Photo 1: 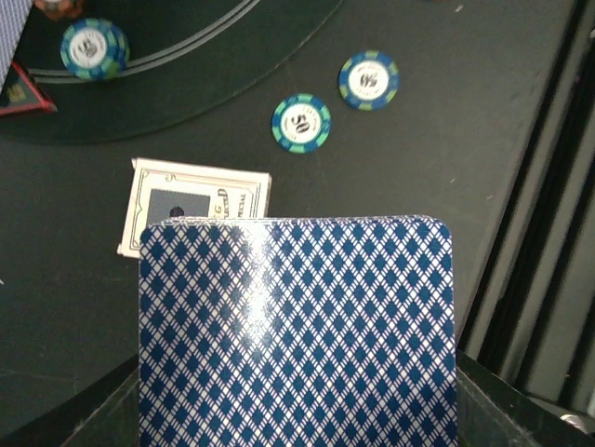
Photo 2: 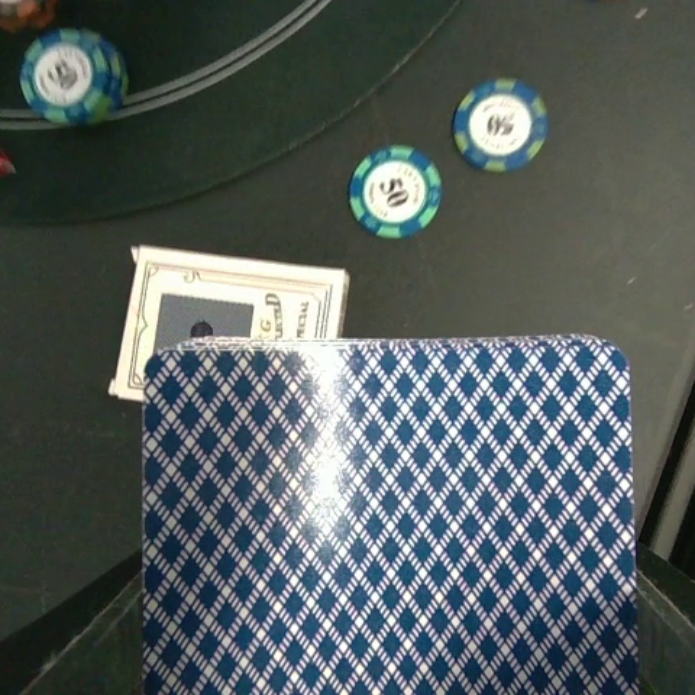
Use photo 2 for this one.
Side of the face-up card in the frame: left.
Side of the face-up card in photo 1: left.
